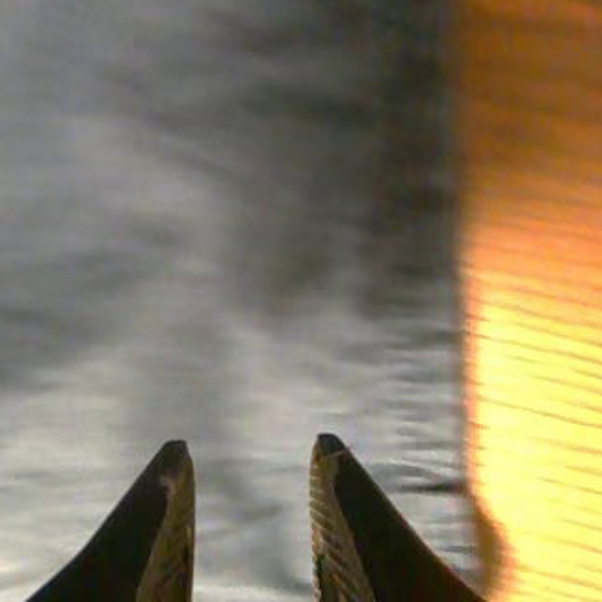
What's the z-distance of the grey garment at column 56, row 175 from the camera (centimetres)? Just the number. 13.2
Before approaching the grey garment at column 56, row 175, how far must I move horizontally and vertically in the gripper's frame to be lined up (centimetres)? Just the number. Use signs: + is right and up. [-4.2, 3.4]
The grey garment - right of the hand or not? no
